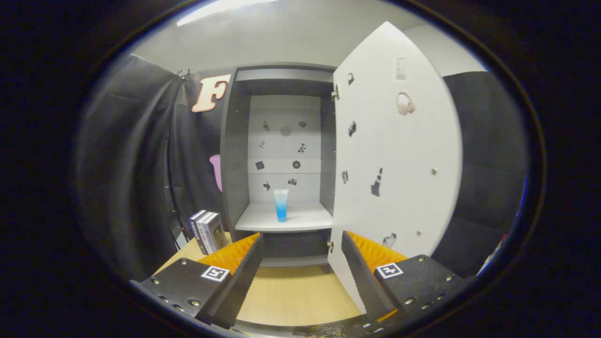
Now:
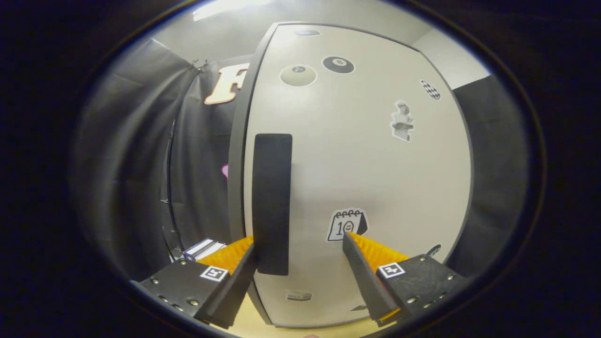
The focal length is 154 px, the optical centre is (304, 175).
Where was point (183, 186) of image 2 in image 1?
[181, 173]
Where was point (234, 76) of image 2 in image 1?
[212, 88]
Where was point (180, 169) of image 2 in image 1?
[178, 161]
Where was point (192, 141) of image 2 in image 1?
[186, 140]
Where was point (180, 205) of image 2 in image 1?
[179, 189]
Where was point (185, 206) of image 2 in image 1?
[183, 188]
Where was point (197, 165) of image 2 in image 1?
[191, 157]
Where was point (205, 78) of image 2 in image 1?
[189, 86]
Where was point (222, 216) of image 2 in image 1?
[211, 193]
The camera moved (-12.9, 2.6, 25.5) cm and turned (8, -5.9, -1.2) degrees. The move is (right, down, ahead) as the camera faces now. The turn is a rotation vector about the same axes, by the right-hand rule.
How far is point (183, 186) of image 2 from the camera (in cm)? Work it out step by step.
Match in image 1: (181, 173)
Lens distortion: too large to triangulate
Depth by eye ≈ 54.2 cm
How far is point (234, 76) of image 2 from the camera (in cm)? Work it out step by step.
Match in image 1: (212, 88)
Lens distortion: too large to triangulate
Depth by eye ≈ 52.2 cm
